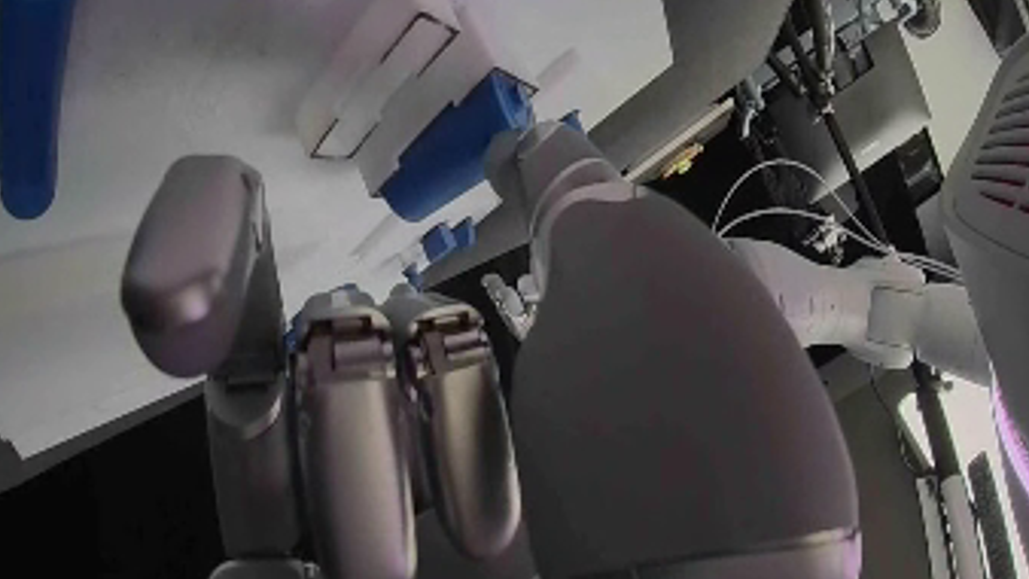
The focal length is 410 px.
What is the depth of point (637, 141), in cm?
58.1
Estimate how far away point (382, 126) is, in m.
0.129
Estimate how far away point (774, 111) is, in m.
1.337
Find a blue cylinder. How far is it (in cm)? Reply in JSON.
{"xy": [449, 153], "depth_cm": 13.9}
